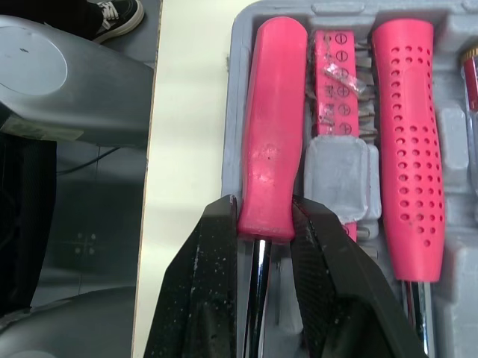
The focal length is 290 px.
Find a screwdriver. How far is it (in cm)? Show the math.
Location: (270, 127)
Edges: (242, 186), (292, 188)
Size in the image = sqrt((292 - 242)^2 + (188 - 186)^2) = 50 px
Actual size: about 1.6 cm
Distance from the camera = focal length * actual size / size in the image = 290 * 1.6 / 50 = 9.3 cm
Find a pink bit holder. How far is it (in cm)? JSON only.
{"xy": [336, 83], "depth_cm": 11.4}
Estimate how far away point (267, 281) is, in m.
0.094
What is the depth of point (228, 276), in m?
0.061
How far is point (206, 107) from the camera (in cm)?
13.6
